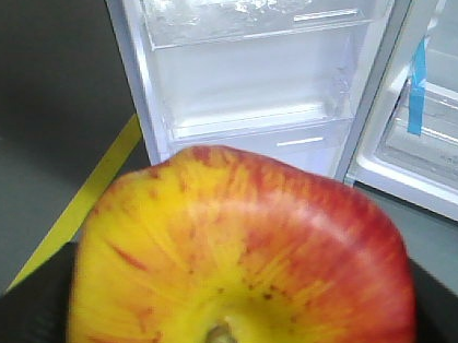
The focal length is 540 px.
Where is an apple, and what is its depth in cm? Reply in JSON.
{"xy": [243, 296], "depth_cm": 9.6}
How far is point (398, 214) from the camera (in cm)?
124.9
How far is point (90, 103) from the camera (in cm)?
142.4
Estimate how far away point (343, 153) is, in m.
1.026
